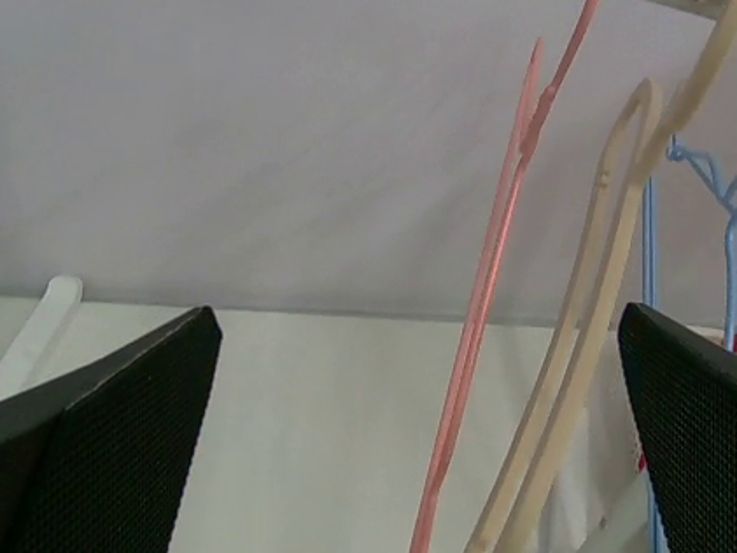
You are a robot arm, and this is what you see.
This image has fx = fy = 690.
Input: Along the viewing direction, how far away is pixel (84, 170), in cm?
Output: 63.0 cm
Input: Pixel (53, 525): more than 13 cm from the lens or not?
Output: no
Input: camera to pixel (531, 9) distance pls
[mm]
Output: 533 mm
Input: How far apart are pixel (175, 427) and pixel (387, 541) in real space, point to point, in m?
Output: 0.522 m
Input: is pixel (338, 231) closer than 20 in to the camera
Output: no
